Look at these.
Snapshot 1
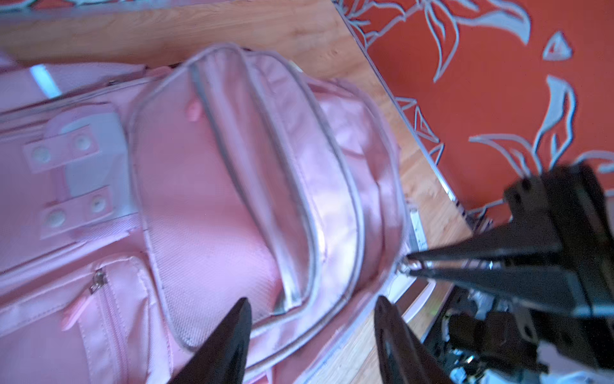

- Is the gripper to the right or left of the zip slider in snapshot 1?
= right
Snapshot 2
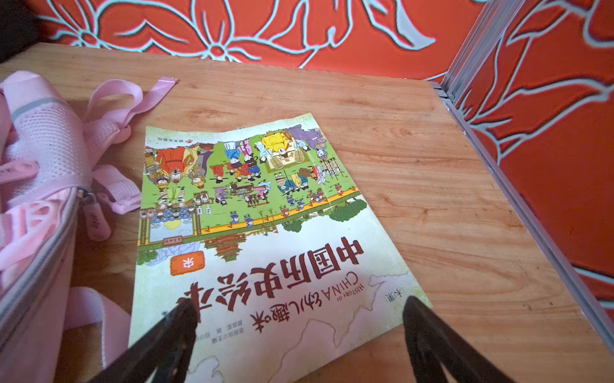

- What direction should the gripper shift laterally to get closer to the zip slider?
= left
